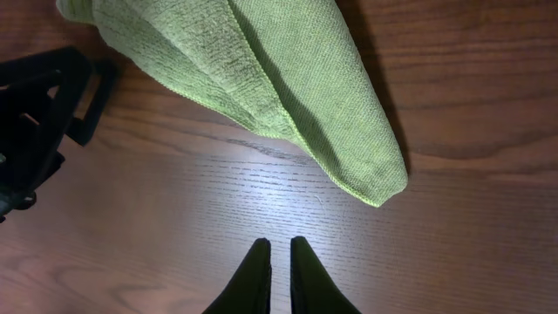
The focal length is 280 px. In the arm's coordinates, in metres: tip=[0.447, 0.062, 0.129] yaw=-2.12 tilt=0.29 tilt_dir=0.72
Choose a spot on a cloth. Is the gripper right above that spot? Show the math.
Cloth: at (258, 57)
Spot straight below the gripper: (324, 150)
Offset right in the picture ≈ -0.045 m
Offset up in the picture ≈ 0.064 m
Picture right, in the arm's axes = (cos(yaw), sin(yaw)) = (cos(-2.12), sin(-2.12)) = (-0.522, -0.853)
Picture up, in the arm's axes = (-sin(yaw), cos(yaw)) = (0.853, -0.522)
Move = offset right × picture right + offset up × picture up = -0.045 × (-0.522, -0.853) + 0.064 × (0.853, -0.522) = (0.078, 0.005) m
Target = tip + move = (0.447, 0.062) + (0.078, 0.005) = (0.525, 0.067) m
Distance to move = √(0.078² + 0.005²) = 0.078 m
Lined up (within 0.02 m)? 0.078 ≥ 0.02, so no
